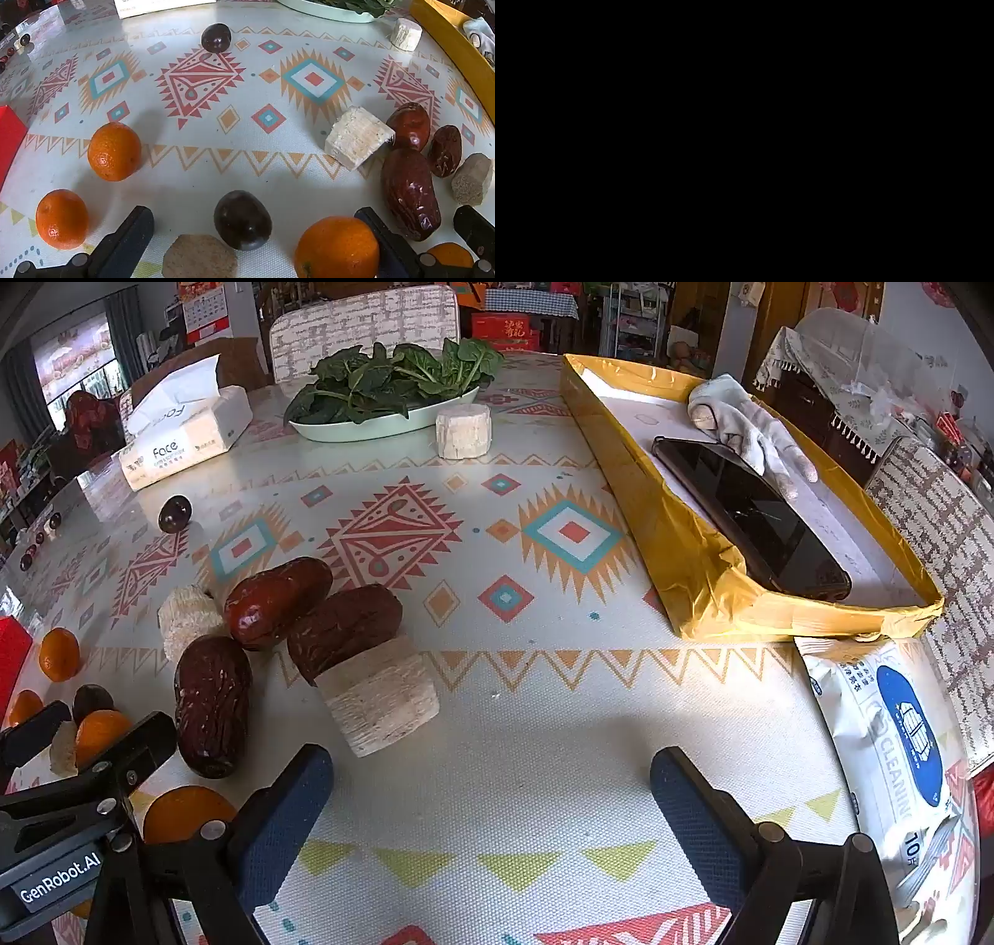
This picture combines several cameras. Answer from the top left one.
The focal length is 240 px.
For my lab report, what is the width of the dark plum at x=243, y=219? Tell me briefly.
Maybe 22 mm.
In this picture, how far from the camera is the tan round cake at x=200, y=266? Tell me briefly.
The depth is 82 mm.
